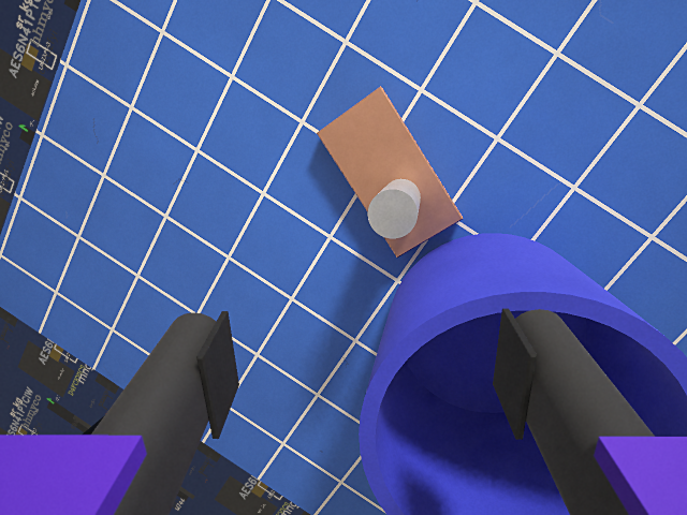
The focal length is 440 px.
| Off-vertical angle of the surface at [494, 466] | 1 degree |
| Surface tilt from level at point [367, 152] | 0 degrees |
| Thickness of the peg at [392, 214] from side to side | 0.015m |
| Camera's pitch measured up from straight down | 18 degrees |
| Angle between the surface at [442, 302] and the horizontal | 89 degrees |
